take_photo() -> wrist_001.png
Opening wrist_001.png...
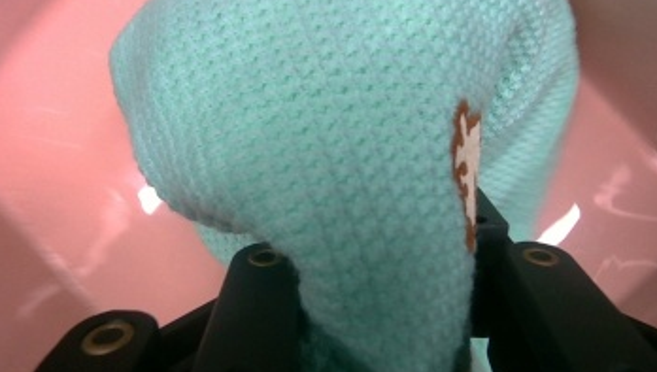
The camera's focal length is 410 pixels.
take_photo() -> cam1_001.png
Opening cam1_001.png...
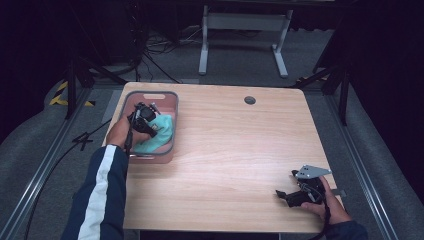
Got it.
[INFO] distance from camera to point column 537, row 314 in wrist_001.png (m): 0.060
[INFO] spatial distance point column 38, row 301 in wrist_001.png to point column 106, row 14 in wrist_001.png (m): 0.101
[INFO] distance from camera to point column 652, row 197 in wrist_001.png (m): 0.123
